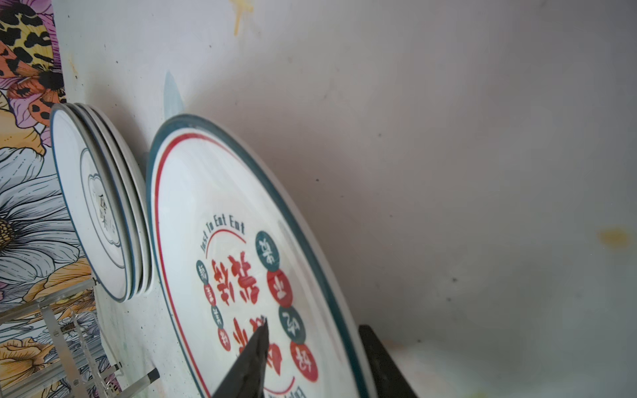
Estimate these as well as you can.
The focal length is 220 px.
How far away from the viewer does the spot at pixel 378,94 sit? 75 millimetres.
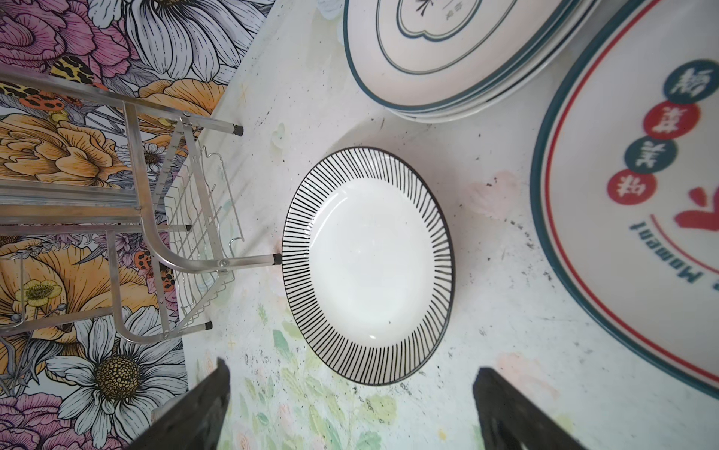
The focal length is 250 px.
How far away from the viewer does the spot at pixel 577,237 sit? 146 millimetres.
